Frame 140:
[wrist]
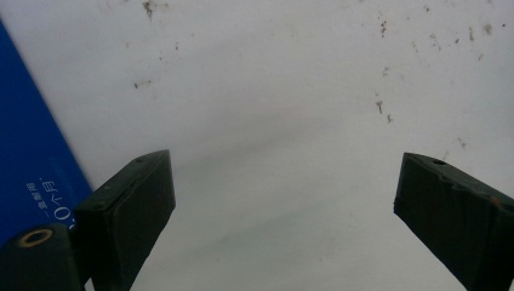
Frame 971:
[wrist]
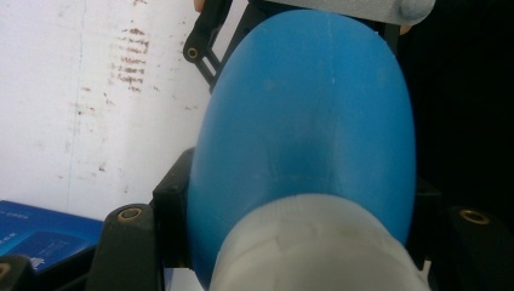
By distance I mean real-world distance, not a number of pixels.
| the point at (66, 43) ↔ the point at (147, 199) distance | 8.5 inches |
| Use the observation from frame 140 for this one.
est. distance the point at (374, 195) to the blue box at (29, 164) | 7.5 inches |
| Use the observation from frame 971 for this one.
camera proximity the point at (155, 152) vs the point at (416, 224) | The point at (416, 224) |
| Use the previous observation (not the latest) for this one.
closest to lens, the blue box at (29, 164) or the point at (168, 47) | The blue box at (29, 164) |
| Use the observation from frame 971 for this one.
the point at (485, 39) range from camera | 13.3 inches |
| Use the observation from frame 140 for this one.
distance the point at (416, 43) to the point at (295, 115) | 3.3 inches |
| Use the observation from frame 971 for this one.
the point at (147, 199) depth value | 14.1 inches |
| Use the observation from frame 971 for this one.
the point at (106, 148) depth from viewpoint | 13.4 inches |
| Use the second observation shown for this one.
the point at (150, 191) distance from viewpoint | 14.0 inches |
